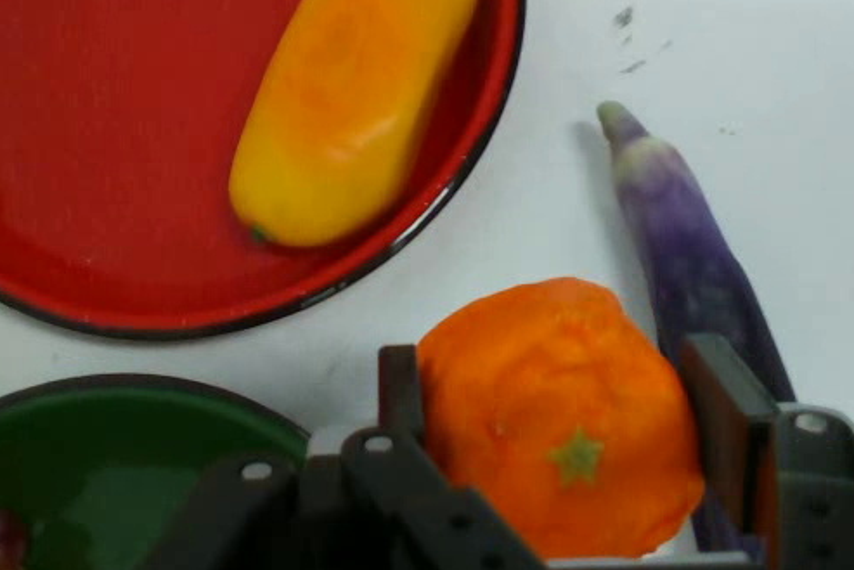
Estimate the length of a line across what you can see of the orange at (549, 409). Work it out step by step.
Actual span: about 5.4 cm
Edges: (467, 305), (657, 546)
Span in the image = sqrt((657 - 467)^2 + (546 - 305)^2) = 307 px
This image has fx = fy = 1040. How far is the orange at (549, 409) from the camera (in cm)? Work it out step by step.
Distance = focal length * actual span / span in the image = 1040 * 5.4 / 307 = 18.3 cm
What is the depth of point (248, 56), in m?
0.397
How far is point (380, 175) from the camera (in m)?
0.345
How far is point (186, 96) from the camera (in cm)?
39.5
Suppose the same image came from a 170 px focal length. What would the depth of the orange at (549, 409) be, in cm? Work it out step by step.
Distance = focal length * actual span / span in the image = 170 * 5.4 / 307 = 3.0 cm
